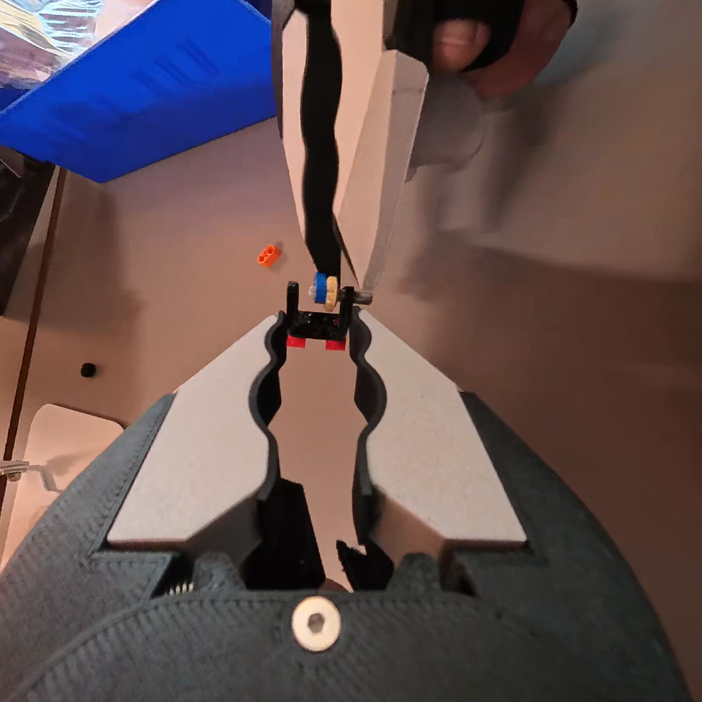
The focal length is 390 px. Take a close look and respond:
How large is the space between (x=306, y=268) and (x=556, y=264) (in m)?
0.139

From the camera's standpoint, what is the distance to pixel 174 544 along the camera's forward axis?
0.196 feet

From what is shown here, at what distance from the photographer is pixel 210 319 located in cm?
28.2

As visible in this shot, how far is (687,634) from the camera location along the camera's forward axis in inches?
5.77

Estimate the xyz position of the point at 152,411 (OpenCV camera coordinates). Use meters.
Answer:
(-0.046, 0.014, 0.085)

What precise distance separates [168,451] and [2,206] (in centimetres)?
53.3

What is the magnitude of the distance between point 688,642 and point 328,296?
0.578 feet

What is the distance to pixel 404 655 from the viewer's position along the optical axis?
1.84 inches

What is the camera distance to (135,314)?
0.324m

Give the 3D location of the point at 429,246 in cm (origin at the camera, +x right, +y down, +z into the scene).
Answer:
(4.1, -5.7, 21.5)

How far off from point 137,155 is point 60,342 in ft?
0.665

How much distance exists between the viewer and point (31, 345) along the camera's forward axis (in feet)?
1.317

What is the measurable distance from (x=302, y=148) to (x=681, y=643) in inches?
8.79

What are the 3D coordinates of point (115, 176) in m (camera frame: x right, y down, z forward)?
(-0.237, -0.176, 0.370)

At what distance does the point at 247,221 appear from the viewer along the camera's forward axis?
281 mm

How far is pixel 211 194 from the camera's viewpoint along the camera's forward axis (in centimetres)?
30.4

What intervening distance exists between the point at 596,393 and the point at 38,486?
0.444m

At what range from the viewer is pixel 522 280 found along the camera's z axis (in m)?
0.192
